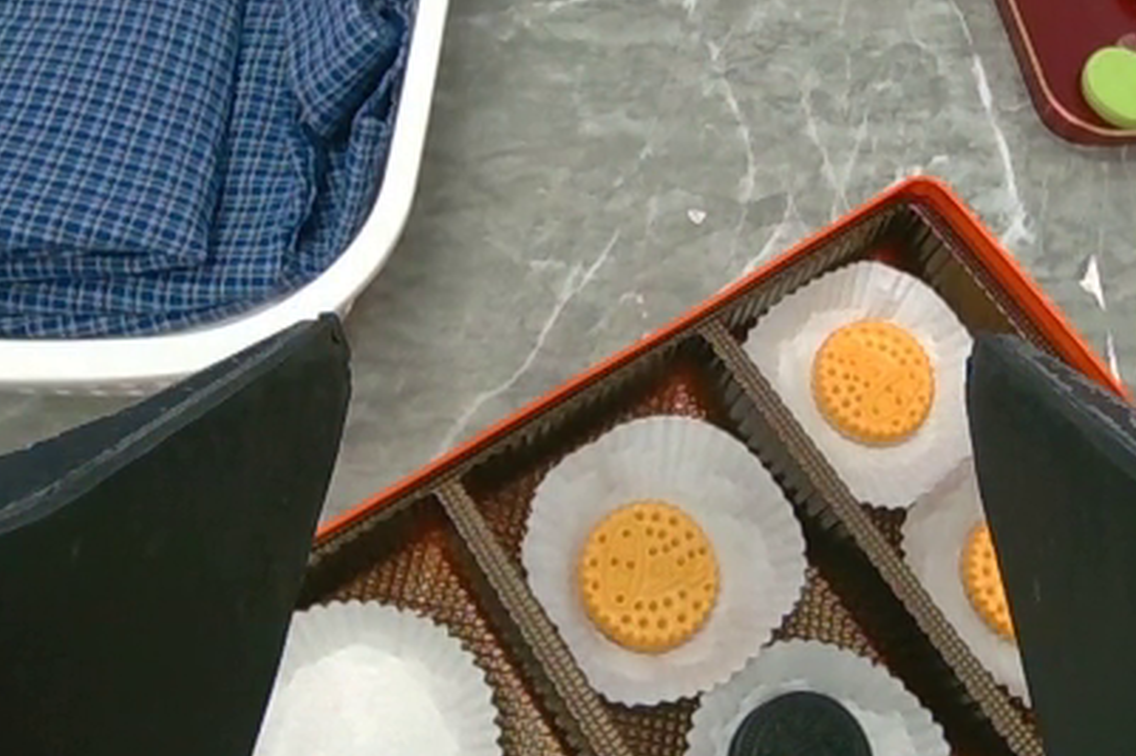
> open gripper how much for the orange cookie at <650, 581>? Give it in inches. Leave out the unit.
1.9
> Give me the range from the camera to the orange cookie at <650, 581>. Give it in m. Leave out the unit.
0.369
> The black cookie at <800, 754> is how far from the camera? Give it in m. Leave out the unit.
0.350
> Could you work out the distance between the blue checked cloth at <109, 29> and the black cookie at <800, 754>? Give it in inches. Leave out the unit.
13.5
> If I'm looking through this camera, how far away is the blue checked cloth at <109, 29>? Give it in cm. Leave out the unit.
39.3
